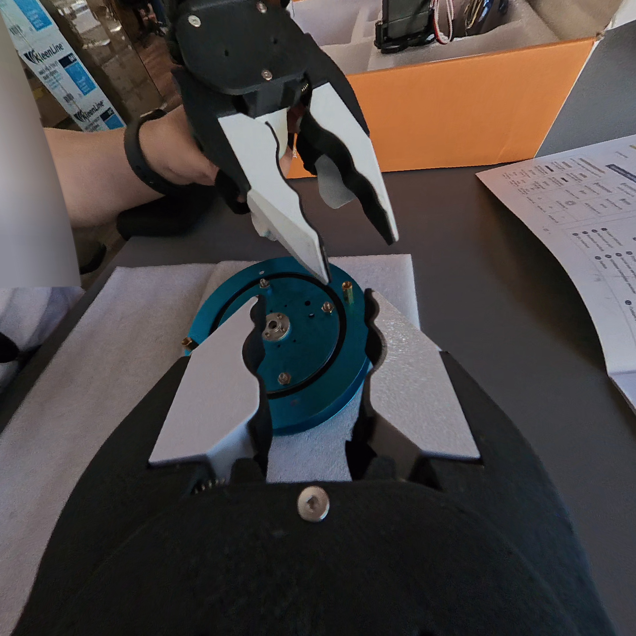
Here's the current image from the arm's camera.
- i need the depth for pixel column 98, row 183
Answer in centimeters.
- 27.2cm.
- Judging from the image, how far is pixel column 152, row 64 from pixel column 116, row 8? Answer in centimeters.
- 150.2cm.
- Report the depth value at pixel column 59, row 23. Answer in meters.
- 1.873m.
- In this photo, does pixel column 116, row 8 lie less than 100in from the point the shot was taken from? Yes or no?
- No.
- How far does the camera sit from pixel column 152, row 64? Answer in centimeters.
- 327.2cm.
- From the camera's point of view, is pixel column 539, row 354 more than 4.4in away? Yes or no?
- Yes.
